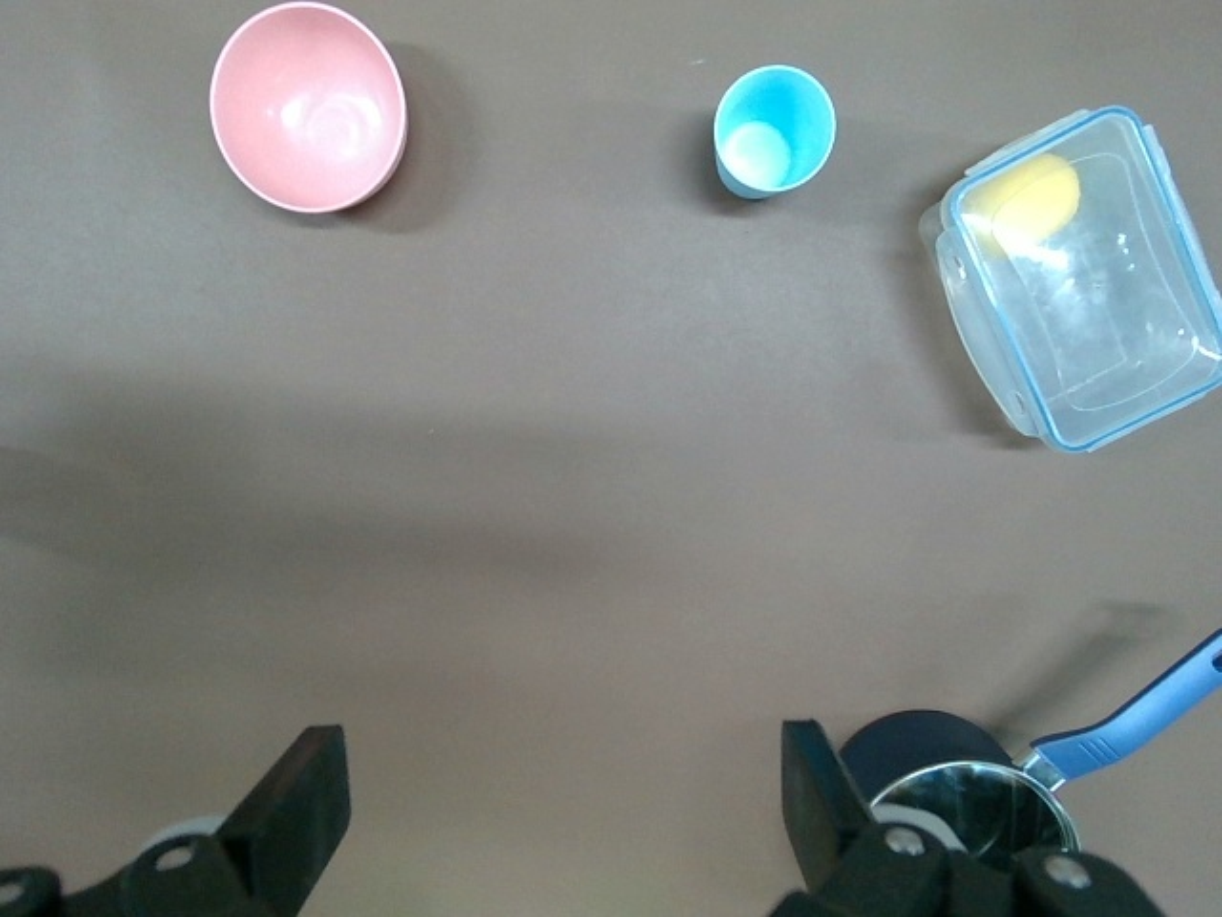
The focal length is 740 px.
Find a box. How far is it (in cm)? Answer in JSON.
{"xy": [1085, 276], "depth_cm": 50.4}
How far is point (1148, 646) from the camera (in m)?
0.595
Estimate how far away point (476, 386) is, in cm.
57.7
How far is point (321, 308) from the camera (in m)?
0.571
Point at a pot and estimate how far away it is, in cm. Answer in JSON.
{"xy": [957, 803], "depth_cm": 53.7}
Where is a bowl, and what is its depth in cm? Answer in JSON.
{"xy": [310, 106], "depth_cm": 53.5}
